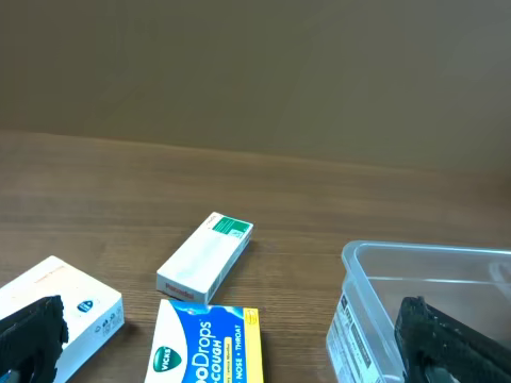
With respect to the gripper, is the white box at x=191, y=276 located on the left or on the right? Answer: left
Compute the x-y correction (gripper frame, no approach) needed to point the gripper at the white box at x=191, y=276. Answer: 3.7 cm left, 12.9 cm down
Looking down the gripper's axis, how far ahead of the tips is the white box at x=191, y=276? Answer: around 17.1 cm
